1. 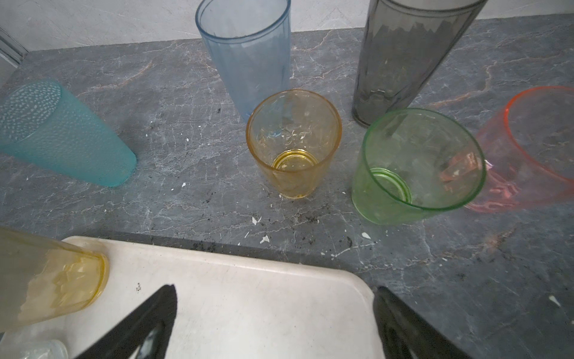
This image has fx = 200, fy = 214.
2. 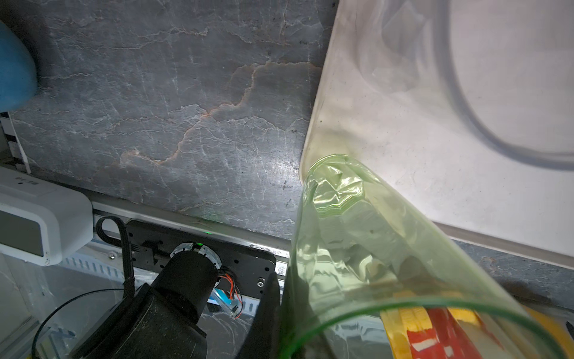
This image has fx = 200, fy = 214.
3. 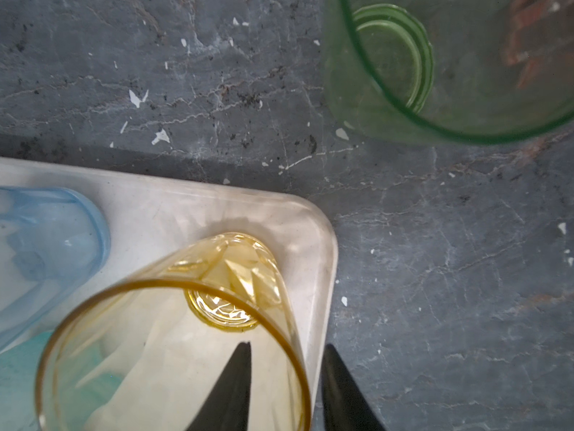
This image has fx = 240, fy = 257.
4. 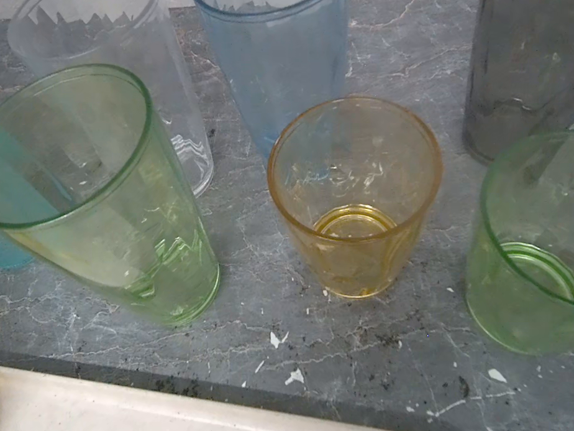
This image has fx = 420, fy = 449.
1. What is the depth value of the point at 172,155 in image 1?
I'd say 29.4 cm.
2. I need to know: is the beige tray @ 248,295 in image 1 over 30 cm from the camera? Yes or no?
No
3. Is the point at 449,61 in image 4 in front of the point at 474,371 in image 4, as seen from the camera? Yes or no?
No
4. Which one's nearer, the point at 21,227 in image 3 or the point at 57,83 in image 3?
The point at 21,227 in image 3 is nearer the lens.
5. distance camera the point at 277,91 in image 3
The camera is 14.5 cm from the point at 277,91 in image 3.
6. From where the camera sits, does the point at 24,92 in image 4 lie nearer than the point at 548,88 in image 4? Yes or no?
Yes
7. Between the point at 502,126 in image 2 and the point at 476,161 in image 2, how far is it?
Around 3.3 cm.
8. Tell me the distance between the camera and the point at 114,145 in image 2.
I'd say 22.7 cm.
